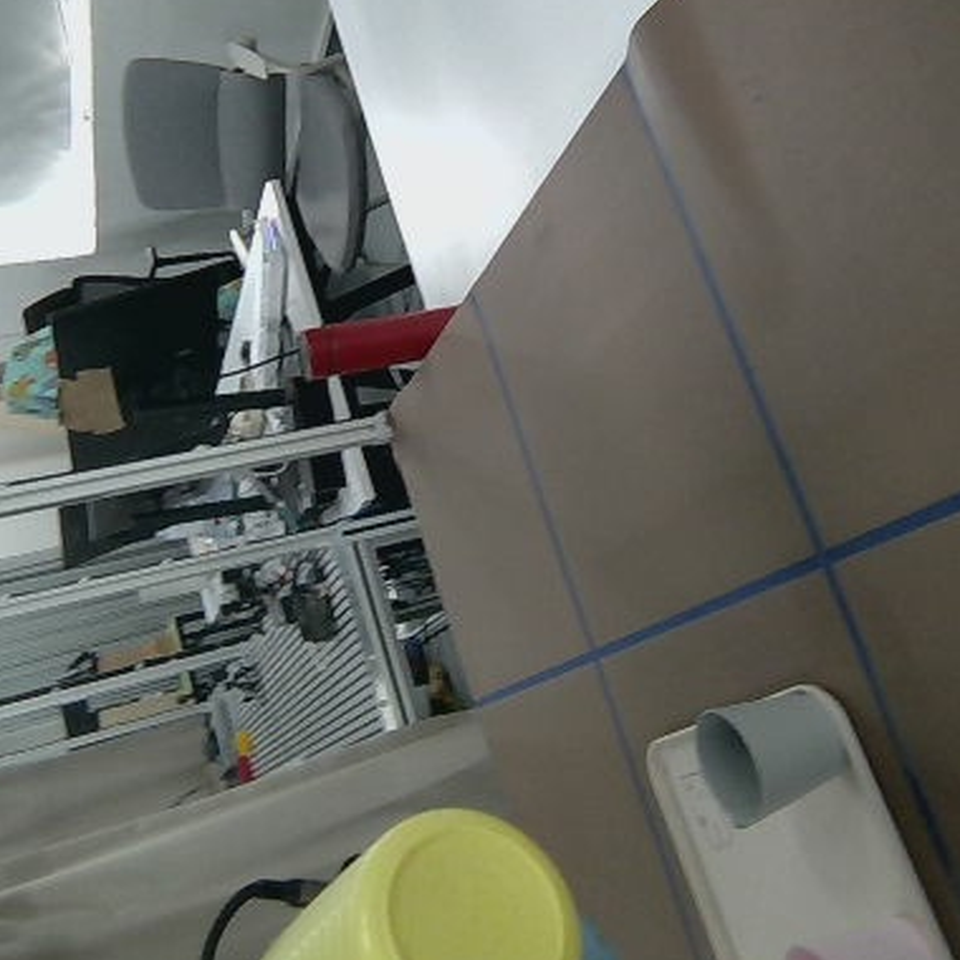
Prompt: Work out how far the cup seen at (771, 749) is from the camera's viewpoint. Measure in cm.
Response: approximately 76 centimeters

Prompt: how long is the thing, the cup seen at (771, 749)
Measure in cm.
Response: approximately 10 centimeters

